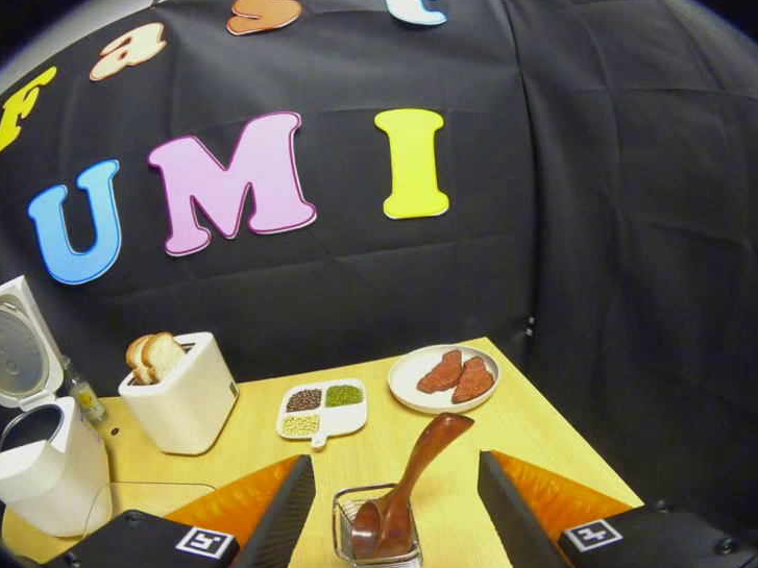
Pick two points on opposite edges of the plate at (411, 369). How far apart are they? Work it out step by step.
Real span ≈ 20.7 cm
Opposite edges: (387, 381), (501, 376)
Span in pixels = √((501 - 387)² + (381 - 376)²) = 114 px
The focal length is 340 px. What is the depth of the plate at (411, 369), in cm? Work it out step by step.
Distance = focal length · real span / span in pixels = 340 · 20.7 / 114 = 61.7 cm
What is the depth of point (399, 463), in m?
0.429
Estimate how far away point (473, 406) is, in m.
0.516
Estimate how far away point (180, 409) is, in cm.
42.7
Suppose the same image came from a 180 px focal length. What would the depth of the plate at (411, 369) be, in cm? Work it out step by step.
Distance = focal length · real span / span in pixels = 180 · 20.7 / 114 = 32.7 cm
